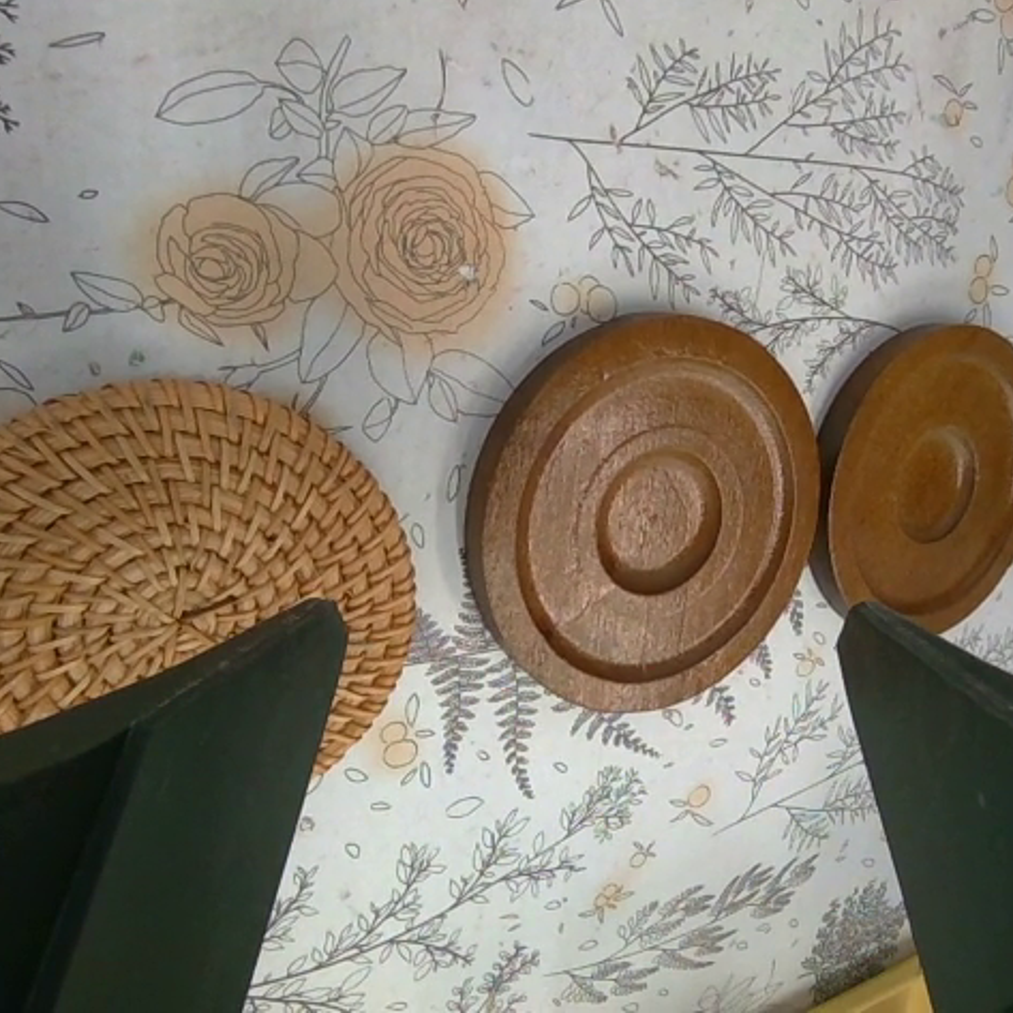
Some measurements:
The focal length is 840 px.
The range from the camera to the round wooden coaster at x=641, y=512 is 225 mm.
